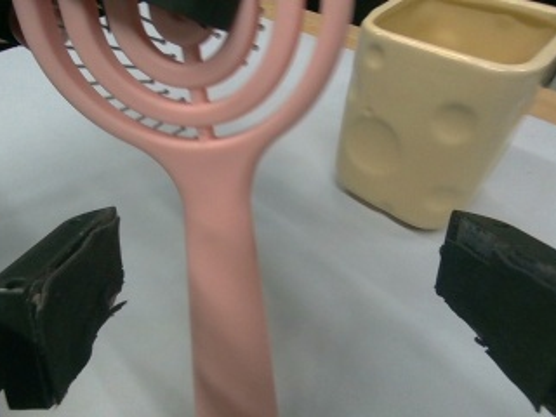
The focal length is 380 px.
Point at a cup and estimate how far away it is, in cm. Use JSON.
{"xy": [457, 58], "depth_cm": 15.8}
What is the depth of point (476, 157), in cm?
18.4
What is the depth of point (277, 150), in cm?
29.4
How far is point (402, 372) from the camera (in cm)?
17.9
